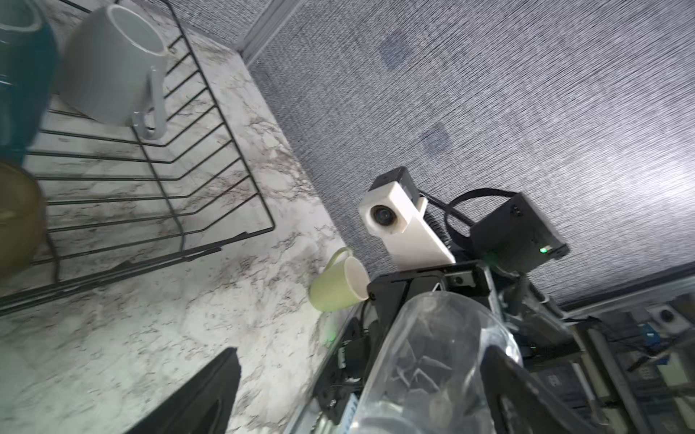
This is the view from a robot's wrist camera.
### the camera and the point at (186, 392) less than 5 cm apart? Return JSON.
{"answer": false}

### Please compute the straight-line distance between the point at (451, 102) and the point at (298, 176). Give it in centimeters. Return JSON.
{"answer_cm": 42.3}

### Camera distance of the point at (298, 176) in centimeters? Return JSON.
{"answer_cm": 64.7}

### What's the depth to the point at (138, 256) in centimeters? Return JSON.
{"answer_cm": 28.1}

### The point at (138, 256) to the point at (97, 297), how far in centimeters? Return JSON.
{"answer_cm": 5.3}

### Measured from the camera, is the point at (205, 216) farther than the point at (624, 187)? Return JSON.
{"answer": false}

